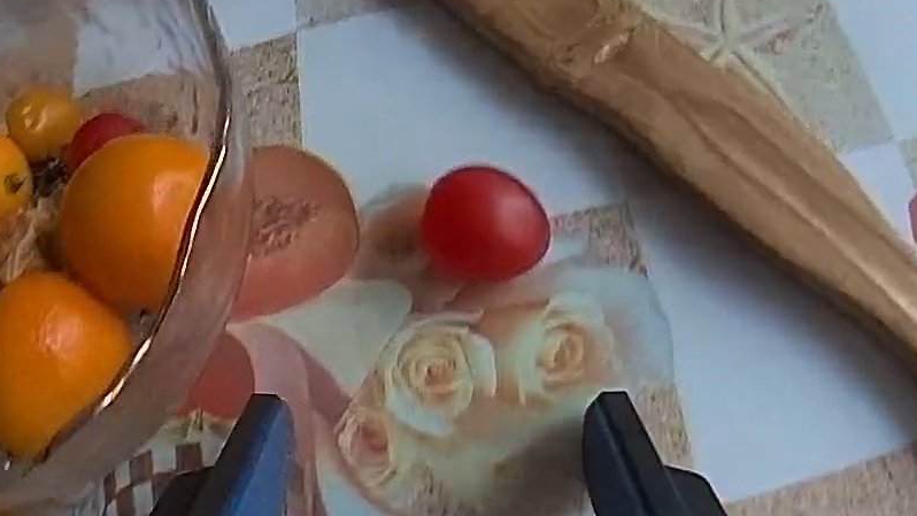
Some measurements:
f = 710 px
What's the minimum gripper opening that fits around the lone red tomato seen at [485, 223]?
2.4cm
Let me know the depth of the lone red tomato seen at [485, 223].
12.6cm
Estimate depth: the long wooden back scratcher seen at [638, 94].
13.8cm
